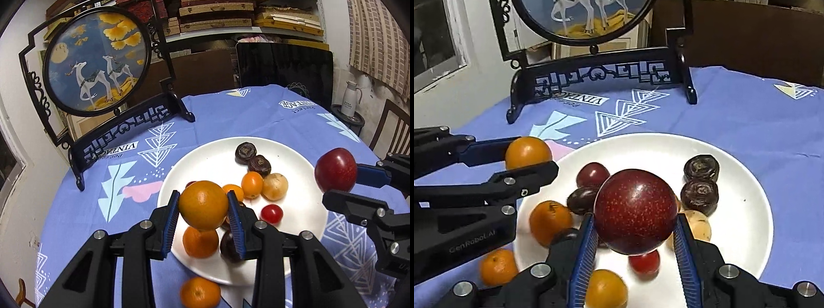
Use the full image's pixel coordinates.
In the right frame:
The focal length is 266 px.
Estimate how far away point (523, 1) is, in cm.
44.0
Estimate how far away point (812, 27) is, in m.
0.820
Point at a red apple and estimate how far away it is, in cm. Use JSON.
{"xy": [635, 210], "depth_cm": 10.3}
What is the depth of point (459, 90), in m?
1.154
